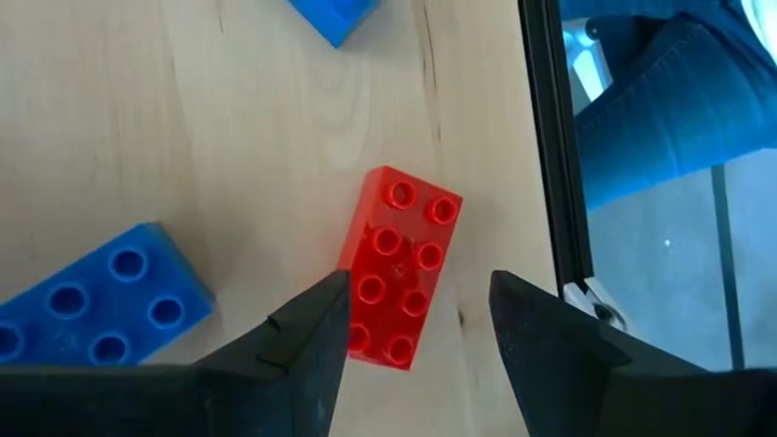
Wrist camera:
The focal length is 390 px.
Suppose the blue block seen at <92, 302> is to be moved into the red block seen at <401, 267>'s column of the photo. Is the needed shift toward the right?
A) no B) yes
B)

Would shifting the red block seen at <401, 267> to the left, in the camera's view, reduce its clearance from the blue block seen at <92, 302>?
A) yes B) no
A)

